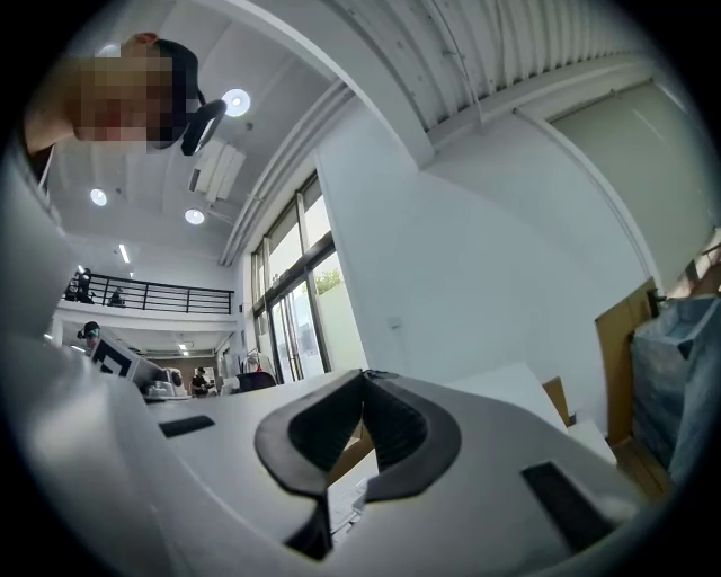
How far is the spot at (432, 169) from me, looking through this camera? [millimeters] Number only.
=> 1284
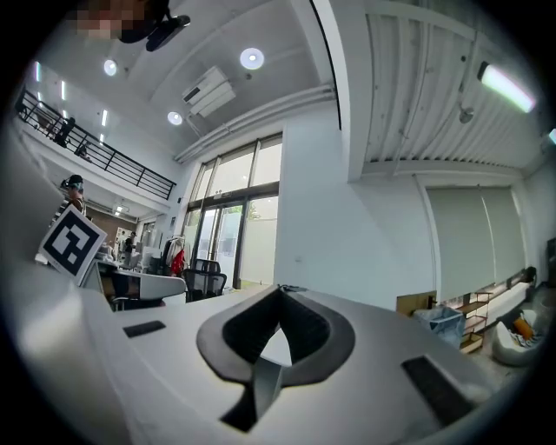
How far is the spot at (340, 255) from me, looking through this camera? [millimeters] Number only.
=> 1633
